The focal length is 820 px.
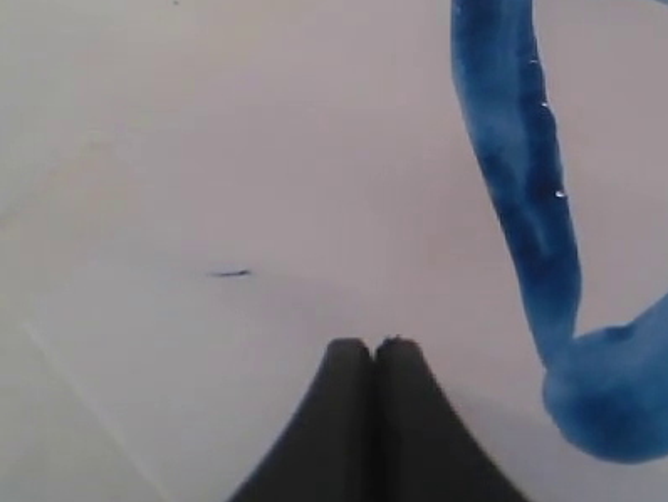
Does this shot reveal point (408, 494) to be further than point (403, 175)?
No

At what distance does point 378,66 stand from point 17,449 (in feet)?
0.332

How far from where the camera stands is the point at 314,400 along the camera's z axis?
9.7cm

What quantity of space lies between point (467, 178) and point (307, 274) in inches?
1.47

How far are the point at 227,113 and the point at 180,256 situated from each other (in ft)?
0.111

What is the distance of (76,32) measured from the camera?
18.5 cm

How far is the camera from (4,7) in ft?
0.622

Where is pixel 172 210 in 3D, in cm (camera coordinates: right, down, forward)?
(-3.2, -0.8, 16.4)

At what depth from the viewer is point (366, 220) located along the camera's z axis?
16.1 cm

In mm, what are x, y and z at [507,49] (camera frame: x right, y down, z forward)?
(38, -44, 177)

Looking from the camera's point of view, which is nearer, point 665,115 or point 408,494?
point 408,494

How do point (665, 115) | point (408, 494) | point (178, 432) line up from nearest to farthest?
point (408, 494)
point (178, 432)
point (665, 115)

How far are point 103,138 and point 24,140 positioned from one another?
16mm

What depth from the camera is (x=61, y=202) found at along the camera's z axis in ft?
0.547

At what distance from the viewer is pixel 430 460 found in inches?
3.34

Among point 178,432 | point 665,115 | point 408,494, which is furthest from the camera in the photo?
point 665,115

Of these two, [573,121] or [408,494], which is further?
[573,121]

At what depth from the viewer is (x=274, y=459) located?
8.6 cm

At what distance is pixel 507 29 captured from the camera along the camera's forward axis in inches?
7.08

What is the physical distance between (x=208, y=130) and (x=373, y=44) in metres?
0.041

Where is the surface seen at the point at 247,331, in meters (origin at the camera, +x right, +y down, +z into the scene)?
(-0.016, 0.014, 0.152)

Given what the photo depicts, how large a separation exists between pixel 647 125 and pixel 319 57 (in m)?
0.071

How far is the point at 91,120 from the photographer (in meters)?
0.175
